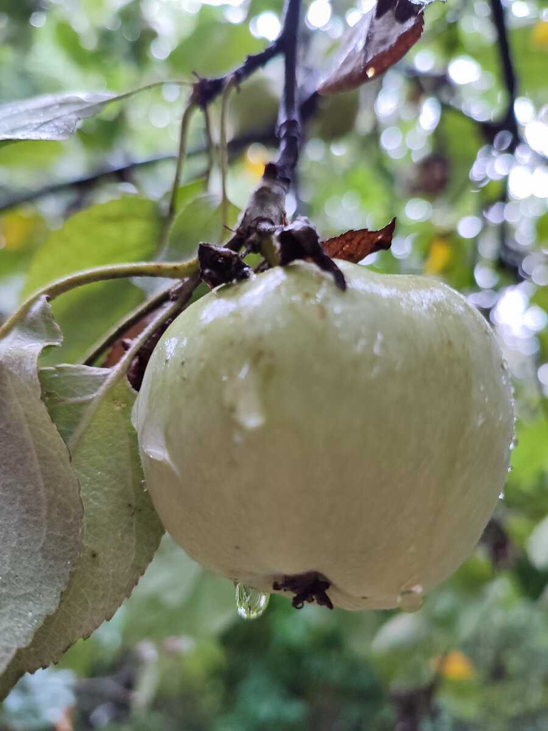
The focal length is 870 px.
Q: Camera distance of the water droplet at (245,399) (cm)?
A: I'd say 12.9 cm.
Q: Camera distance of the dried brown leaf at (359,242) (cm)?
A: I'd say 15.6 cm.
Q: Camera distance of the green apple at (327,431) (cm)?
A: I'd say 12.8 cm.
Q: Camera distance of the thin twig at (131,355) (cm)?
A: I'd say 16.8 cm.
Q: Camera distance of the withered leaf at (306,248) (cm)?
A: I'd say 13.8 cm.
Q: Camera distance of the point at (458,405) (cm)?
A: I'd say 13.7 cm.
